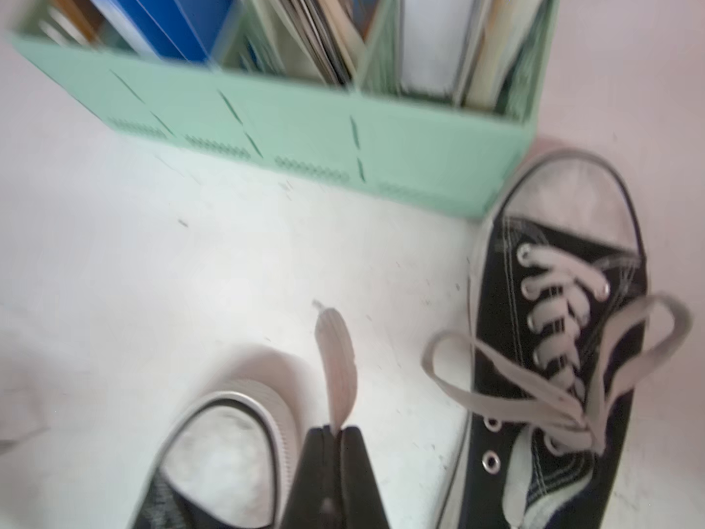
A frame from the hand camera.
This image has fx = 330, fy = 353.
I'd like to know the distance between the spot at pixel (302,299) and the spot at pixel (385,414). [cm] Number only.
8.6

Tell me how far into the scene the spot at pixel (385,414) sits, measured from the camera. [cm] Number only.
20.1

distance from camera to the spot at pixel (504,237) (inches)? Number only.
7.4

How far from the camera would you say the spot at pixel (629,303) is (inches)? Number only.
6.7

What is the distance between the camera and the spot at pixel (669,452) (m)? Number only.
0.184

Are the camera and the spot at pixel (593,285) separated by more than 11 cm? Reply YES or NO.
YES

